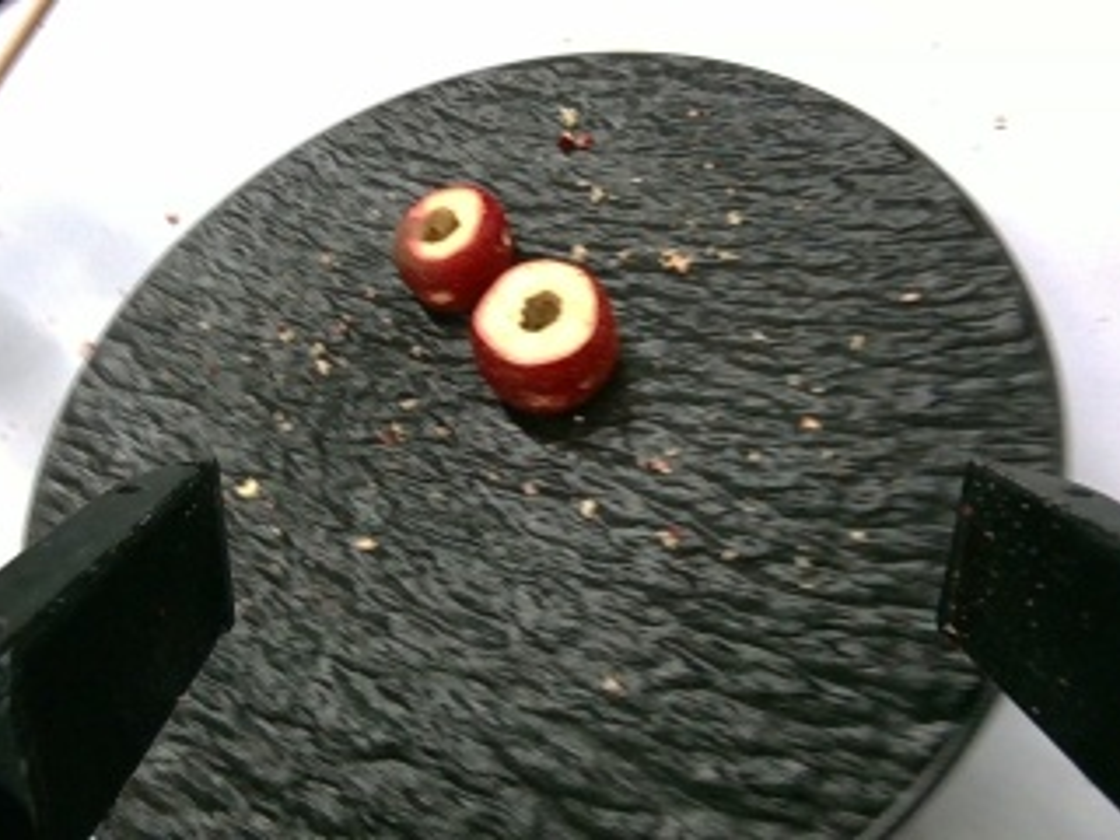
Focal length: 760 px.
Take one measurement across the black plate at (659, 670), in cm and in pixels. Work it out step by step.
Physical size ≈ 20.5 cm
Opposite edges: (54, 442), (1059, 448)
Apparent size = sqrt((1059 - 54)^2 + (448 - 442)^2) = 1005 px
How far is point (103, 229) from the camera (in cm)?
26.7
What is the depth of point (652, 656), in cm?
12.9
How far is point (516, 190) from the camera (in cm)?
19.8
